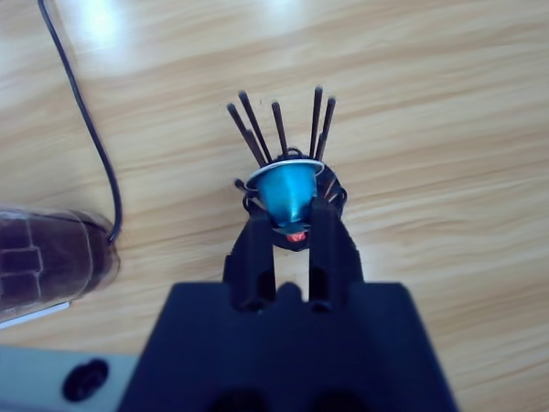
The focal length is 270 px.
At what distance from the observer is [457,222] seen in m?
0.305

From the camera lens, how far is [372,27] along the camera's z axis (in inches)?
13.02

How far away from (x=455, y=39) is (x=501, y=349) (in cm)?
36.8

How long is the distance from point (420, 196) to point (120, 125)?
14.45 inches

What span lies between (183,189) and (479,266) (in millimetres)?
357

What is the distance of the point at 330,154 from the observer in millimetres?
322

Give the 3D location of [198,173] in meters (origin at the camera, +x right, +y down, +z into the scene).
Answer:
(-0.091, -0.038, 0.330)

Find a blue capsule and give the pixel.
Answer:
(288,189)

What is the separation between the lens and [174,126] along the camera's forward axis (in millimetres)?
336

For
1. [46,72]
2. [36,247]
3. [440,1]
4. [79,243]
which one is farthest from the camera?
[46,72]

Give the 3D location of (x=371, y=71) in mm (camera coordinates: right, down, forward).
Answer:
(116, -159, 326)

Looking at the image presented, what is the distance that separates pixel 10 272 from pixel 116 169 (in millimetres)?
167

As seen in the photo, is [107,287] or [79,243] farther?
[107,287]

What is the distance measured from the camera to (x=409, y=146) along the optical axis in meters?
0.316

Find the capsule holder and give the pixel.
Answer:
[280,124]

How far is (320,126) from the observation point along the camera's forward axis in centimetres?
32.3

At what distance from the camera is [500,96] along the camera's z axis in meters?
0.314

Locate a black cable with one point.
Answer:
[80,104]

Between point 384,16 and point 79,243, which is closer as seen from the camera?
point 79,243

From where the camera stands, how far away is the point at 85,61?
1.152 feet
